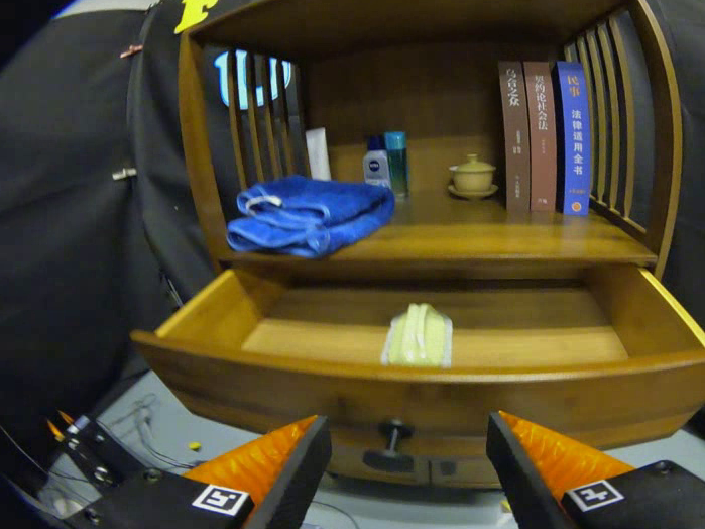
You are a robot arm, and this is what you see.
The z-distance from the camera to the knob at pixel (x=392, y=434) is twenty centimetres.
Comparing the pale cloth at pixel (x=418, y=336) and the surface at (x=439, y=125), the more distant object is the surface at (x=439, y=125).
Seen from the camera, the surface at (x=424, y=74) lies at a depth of fifty-three centimetres.
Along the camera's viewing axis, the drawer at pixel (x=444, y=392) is seventeen centimetres out.
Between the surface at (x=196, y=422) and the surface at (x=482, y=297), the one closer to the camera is the surface at (x=482, y=297).
